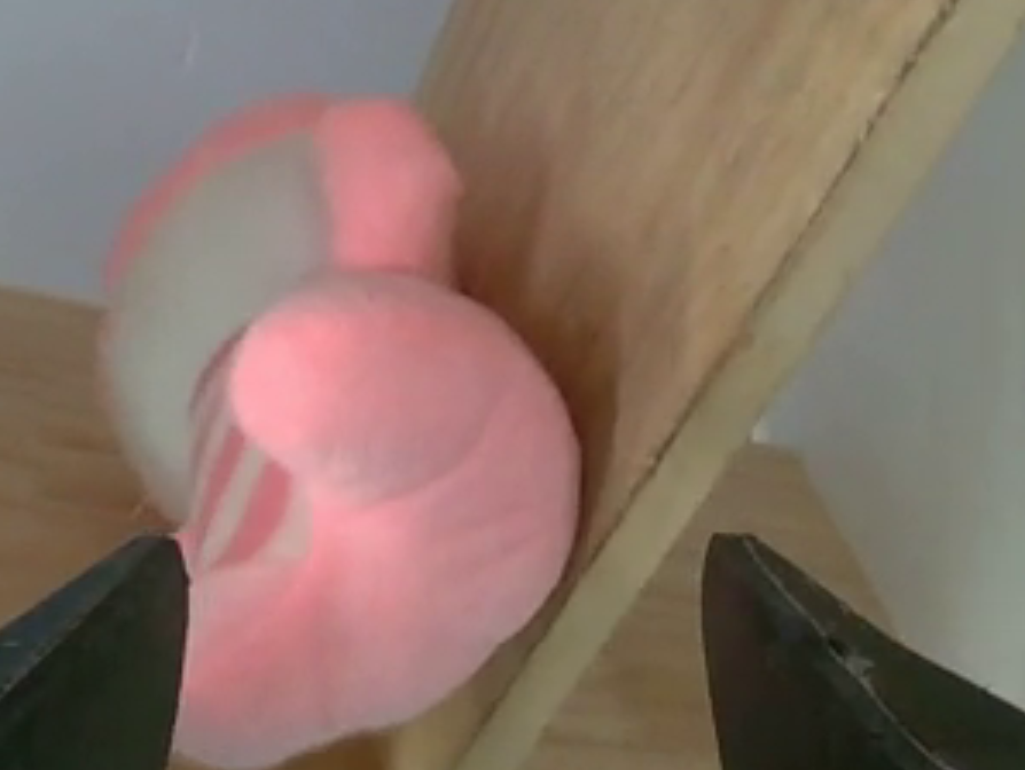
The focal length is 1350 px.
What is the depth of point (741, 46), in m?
0.252
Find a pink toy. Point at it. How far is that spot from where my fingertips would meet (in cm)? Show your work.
Where the fingertips would meet: at (444, 562), depth: about 14.9 cm
Pink toy: at (352, 438), depth: about 24.0 cm
Ahead = object depth - fingertip depth = 24.0 - 14.9 = 9.1 cm
Right of the fingertips: about -1.9 cm
Down from the fingertips: about -1.0 cm
Straight-line distance = sqrt(ahead^2 + right^2 + down^2) = sqrt(9.1^2 + (-1.9)^2 + (-1.0)^2) = 9.3 cm
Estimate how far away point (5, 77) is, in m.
0.550
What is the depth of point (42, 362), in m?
0.411
